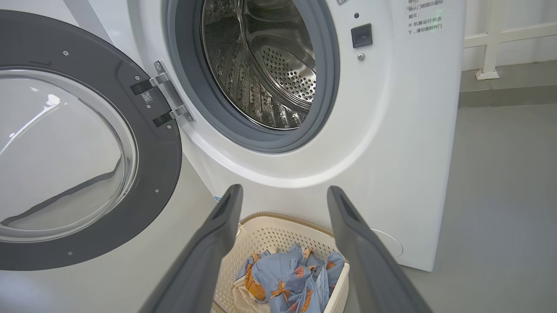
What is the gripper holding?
Nothing
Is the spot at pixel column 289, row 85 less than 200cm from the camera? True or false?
True
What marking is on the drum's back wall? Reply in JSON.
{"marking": "small round holes"}
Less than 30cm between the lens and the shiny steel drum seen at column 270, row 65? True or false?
False
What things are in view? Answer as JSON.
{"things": ["washing machine", "open round door", "metal drum", "laundry basket", "clothes", "gripper fingers", "floor"]}
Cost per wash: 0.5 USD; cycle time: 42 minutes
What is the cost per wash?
The cost per wash is 0.5 USD.
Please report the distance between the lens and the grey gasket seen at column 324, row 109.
30.4cm
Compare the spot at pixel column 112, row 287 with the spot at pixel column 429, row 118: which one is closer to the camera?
The spot at pixel column 429, row 118
